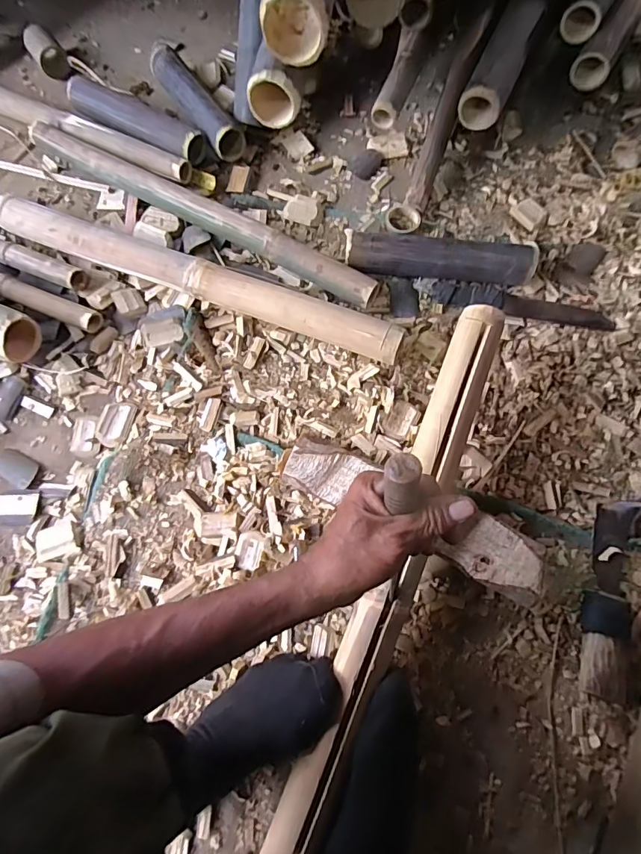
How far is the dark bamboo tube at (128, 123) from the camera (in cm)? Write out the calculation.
Edges: (65, 87), (206, 150)
True size ≈ 26.5 cm
Apparent size = √((206 − 65)² + (150 − 87)²) = 154 px
Focal length ≈ 440 px
Distance = focal length × true size ÷ apparent size = 440 × 26.5 ÷ 154 = 75.7 cm
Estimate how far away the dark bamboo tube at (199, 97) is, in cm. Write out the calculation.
Edges: (152, 47), (242, 156)
True size ≈ 24.6 cm
Apparent size = √((242 − 152)² + (156 − 47)²) = 141 px
Distance = focal length × true size ÷ apparent size = 440 × 24.6 ÷ 141 = 76.8 cm
